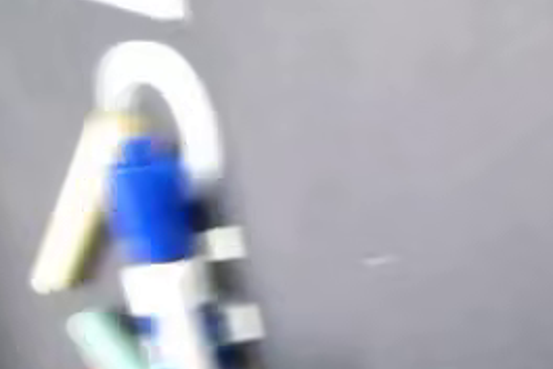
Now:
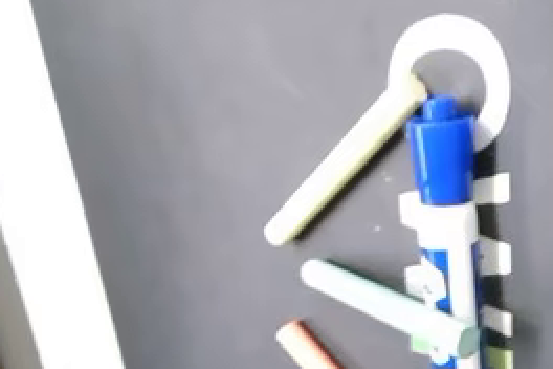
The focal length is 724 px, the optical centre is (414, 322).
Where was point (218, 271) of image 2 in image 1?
[32, 314]
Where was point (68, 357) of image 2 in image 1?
out of view
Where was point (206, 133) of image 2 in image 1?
out of view
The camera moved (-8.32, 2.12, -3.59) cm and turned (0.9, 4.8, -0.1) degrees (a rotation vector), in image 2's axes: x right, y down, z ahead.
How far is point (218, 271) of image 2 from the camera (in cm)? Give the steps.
Same point in image 1: (32, 314)
Lens distortion: small
Corrected for the turn = (32, 314) rotated by (-0.9, -4.8, 0.1) degrees = (-49, 325)
Disparity in x = -49 − 218 = -267 px
Pixels from centre = -49 − 414 = -463 px
Depth = (focal length × move right − pixels from centre × move ahead) ÷ disparity = (724 × (-8.32) − (-463) × (-3.59)) ÷ (-267) = (-6023.68 − 1662.17) ÷ (-267) = -7685.85 ÷ (-267) = 28.8 cm
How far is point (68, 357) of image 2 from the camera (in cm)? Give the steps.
Same point in image 1: out of view, so can't triangulate
Estimated depth ≈ 38.8 cm
